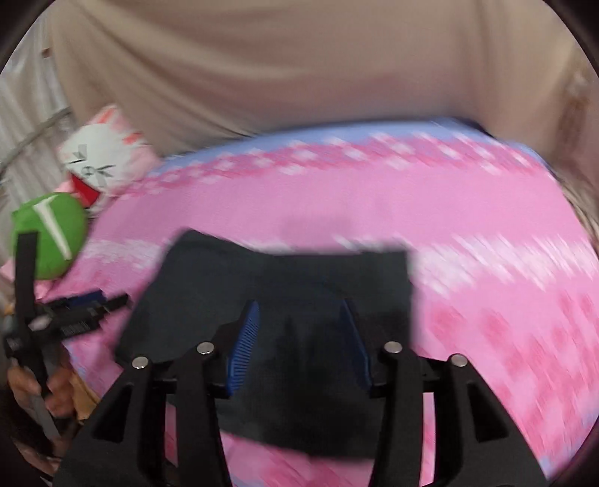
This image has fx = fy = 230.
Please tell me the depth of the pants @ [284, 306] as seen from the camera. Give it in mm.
219 millimetres
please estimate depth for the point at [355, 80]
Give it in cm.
36.9 centimetres
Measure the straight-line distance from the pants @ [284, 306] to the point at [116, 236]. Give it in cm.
47.8 centimetres
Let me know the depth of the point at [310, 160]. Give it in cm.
42.5 centimetres
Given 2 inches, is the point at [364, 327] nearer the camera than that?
No
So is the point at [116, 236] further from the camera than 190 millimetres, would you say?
Yes
